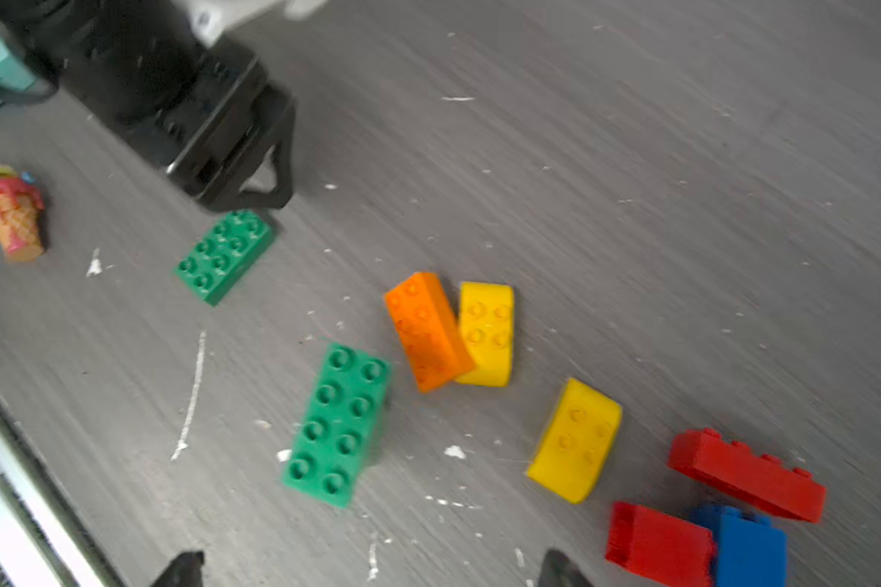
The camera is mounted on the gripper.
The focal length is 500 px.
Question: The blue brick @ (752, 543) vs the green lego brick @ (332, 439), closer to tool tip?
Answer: the green lego brick

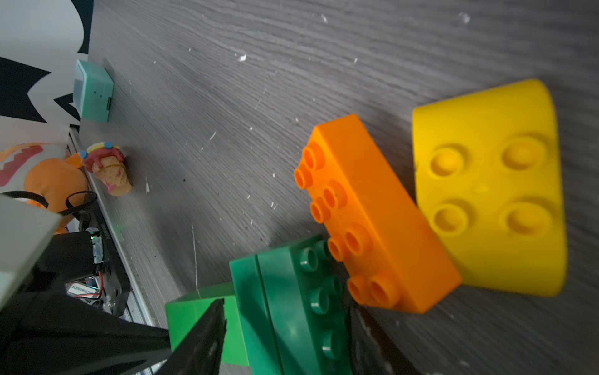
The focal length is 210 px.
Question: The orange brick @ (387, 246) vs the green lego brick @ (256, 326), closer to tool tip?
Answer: the green lego brick

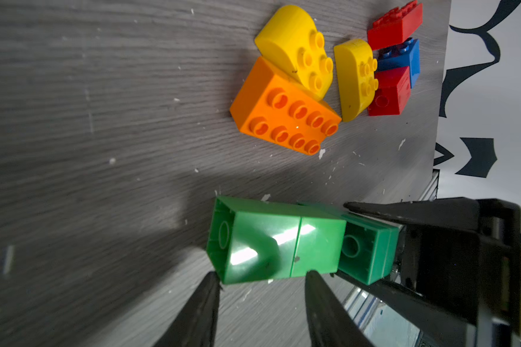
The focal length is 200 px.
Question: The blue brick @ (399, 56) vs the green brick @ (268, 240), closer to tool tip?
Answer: the green brick

